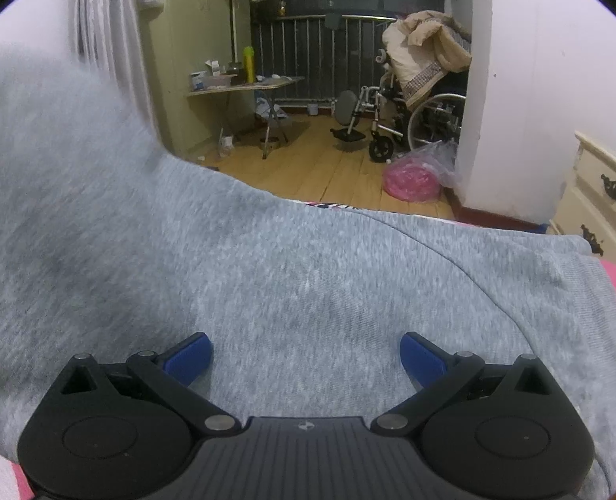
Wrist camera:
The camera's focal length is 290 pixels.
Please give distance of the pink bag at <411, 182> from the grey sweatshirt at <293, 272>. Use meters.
~1.20 meters
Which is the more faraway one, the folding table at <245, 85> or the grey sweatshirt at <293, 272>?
The folding table
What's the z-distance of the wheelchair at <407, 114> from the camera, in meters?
~1.34 meters
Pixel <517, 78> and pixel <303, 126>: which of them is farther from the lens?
Pixel <303, 126>
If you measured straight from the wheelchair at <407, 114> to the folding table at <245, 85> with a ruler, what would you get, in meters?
~0.86 meters
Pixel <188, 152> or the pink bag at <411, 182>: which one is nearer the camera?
The pink bag at <411, 182>
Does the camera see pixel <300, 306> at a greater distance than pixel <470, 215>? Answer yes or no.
No
